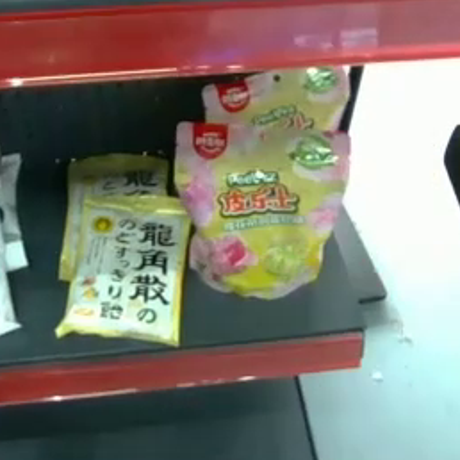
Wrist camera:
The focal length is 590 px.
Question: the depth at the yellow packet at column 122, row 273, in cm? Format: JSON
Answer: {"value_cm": 68.2}

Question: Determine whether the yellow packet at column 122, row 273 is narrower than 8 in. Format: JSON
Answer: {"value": true}

